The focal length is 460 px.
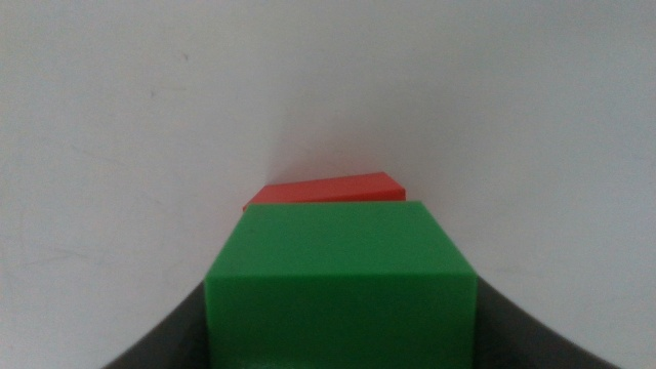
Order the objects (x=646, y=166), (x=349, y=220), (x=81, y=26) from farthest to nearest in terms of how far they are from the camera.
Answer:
(x=646, y=166) > (x=81, y=26) > (x=349, y=220)

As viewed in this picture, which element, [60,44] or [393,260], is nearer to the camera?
[393,260]

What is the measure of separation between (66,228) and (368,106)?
12.9 cm

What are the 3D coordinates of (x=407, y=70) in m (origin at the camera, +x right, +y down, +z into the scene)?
(0.032, -0.046, 0.187)

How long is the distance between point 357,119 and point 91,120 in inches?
4.05

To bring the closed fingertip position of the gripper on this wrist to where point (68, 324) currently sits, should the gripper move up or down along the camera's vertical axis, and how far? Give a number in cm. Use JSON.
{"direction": "down", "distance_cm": 2.5}

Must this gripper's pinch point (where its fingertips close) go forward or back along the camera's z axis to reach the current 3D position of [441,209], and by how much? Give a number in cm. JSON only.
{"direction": "forward", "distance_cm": 7.3}

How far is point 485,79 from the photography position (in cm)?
18.9

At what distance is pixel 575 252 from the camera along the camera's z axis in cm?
19.7

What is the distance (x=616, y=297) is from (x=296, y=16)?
17.8 centimetres

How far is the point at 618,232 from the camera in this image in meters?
0.197

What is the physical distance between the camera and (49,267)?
186 mm

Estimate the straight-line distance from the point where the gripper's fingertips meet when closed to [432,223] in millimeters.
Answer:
34

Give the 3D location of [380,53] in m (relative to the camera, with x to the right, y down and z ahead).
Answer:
(0.021, -0.052, 0.186)

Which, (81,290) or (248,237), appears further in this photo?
(81,290)

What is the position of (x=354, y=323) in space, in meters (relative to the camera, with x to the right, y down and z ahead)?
(0.005, 0.026, 0.089)

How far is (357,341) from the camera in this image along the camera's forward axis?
90mm

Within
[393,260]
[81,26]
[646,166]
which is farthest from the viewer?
[646,166]

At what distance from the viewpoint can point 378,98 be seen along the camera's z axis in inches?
7.38

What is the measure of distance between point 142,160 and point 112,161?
0.012 meters

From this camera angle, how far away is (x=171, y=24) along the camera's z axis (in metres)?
0.177

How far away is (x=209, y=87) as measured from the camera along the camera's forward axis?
0.180 metres

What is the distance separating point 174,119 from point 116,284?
0.232ft

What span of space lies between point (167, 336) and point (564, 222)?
0.556ft

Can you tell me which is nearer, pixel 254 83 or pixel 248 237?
pixel 248 237

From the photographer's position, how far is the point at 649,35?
0.628 feet

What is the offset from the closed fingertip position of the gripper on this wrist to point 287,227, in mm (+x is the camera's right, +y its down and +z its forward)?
(-14, -20, 2)
